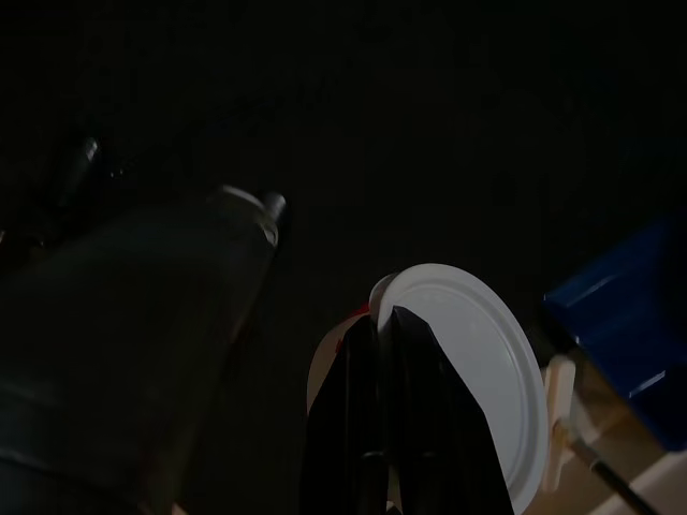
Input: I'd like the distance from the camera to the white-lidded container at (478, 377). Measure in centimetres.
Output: 13.0
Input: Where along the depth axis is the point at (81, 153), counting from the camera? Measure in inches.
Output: 24.9
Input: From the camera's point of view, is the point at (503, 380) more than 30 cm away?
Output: no
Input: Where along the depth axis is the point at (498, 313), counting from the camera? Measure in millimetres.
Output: 139
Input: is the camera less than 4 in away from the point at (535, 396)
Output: no
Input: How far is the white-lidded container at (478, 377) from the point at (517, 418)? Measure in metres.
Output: 0.017
